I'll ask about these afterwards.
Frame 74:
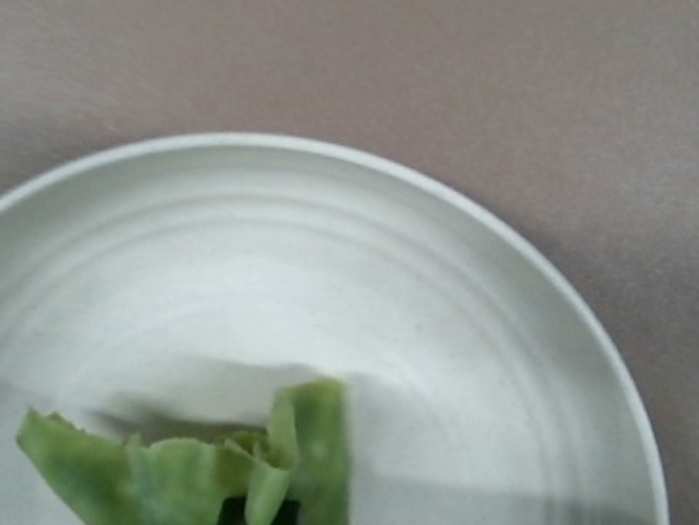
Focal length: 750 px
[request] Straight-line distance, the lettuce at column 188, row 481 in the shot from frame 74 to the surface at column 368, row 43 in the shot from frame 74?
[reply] 11.0 cm
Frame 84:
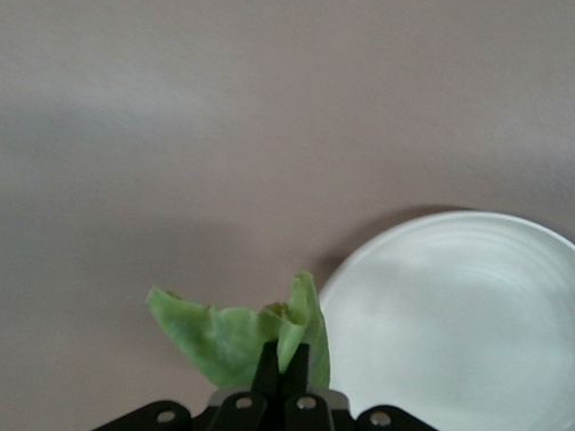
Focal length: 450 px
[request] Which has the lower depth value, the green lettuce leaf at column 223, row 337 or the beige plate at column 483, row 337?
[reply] the green lettuce leaf
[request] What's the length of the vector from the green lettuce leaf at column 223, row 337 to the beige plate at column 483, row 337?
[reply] 19.2 cm
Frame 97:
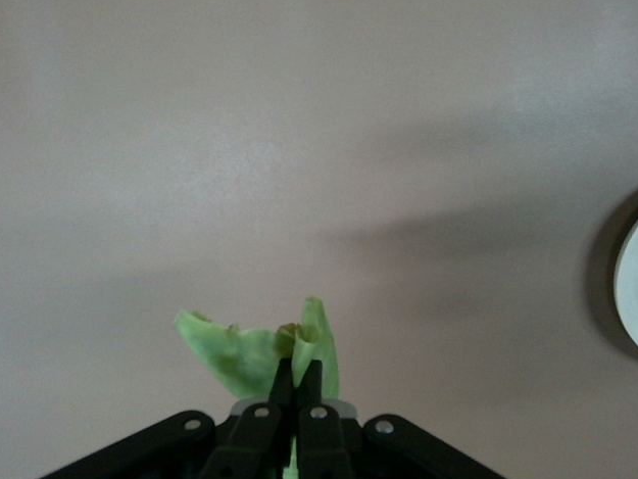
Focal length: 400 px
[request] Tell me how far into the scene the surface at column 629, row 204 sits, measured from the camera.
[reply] 35.9 cm
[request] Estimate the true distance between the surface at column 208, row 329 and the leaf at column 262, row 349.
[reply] 2.5 cm
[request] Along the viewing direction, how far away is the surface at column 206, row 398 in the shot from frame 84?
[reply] 32.3 cm
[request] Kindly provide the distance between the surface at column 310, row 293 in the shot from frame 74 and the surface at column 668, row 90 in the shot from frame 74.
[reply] 9.9 cm
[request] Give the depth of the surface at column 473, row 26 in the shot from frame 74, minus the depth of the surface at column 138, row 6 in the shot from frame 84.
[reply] -9.9 cm
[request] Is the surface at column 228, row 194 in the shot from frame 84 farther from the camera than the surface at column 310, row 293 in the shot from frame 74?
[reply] yes
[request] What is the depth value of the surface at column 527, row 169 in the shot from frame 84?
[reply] 26.6 cm
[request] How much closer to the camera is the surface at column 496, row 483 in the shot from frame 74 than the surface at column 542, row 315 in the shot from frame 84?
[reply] 8.7 cm
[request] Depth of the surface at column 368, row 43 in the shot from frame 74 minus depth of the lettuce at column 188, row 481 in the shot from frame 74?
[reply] 2.4 cm
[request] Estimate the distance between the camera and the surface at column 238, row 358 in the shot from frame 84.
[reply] 16.4 cm
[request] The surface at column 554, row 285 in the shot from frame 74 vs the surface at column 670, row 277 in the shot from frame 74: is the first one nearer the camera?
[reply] yes
